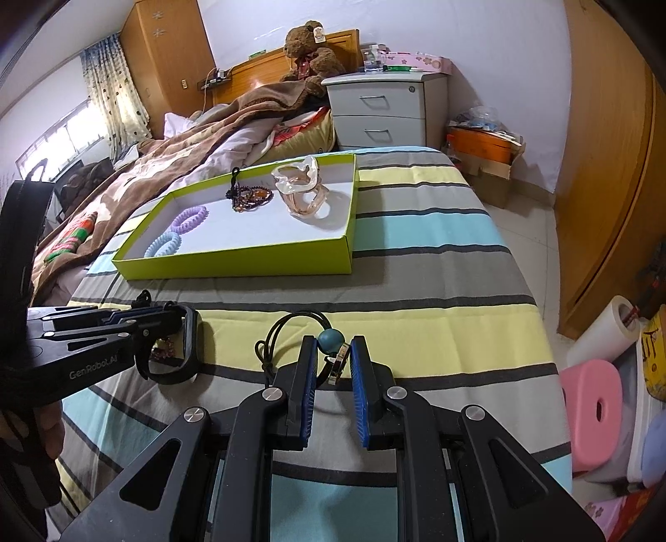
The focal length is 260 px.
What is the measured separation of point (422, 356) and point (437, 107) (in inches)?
42.43

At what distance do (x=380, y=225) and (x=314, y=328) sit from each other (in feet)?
0.365

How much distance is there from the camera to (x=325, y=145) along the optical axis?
0.967 meters

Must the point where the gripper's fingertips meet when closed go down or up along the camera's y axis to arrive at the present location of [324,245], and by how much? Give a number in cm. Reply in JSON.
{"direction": "up", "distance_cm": 5.9}

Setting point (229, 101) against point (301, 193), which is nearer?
point (301, 193)

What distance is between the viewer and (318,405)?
0.128 metres

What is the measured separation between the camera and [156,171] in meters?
0.822

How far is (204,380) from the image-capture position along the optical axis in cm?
14.8

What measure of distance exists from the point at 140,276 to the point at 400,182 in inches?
12.21

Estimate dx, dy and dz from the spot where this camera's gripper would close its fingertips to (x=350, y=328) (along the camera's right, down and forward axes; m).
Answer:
(0.011, -0.007, 0.028)

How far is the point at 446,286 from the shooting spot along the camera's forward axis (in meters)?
0.163

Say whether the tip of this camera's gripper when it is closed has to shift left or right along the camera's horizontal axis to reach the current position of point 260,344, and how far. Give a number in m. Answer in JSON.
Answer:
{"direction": "left", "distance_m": 0.047}

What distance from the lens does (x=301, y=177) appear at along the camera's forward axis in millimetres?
245

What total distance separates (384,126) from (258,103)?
0.566 meters

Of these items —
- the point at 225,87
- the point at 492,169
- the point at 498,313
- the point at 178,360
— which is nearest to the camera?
the point at 498,313

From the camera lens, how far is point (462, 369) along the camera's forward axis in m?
0.123

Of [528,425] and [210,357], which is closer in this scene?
[528,425]

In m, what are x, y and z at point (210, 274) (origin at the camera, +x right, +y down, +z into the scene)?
(-0.106, -0.005, 0.208)

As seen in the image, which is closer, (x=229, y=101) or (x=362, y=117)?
(x=362, y=117)

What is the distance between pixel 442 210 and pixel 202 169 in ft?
2.190

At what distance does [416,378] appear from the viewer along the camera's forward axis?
12.7 cm

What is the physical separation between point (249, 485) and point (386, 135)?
1.038m

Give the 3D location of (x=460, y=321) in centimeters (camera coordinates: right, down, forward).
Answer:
(8.0, 2.5, 14.3)

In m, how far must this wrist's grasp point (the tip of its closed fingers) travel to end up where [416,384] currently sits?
0.049

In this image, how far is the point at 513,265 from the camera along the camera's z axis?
0.528ft

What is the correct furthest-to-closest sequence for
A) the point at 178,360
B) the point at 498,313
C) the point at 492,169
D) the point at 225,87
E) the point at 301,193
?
the point at 225,87
the point at 492,169
the point at 301,193
the point at 178,360
the point at 498,313

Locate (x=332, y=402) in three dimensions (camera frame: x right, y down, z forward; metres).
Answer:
(0.001, 0.066, 0.128)
